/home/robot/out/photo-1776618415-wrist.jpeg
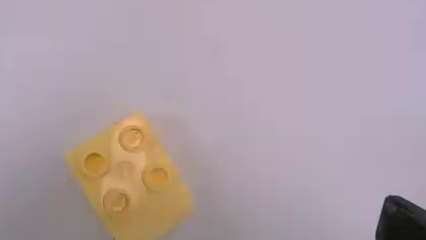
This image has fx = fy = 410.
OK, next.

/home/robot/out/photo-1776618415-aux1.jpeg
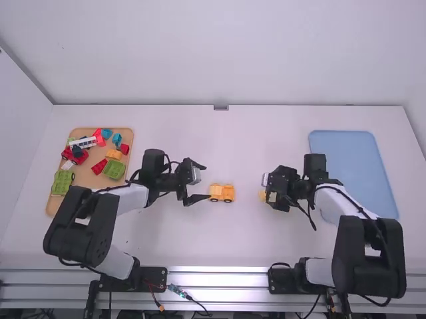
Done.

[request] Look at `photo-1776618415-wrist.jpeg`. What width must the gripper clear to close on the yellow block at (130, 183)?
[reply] 3.1 centimetres
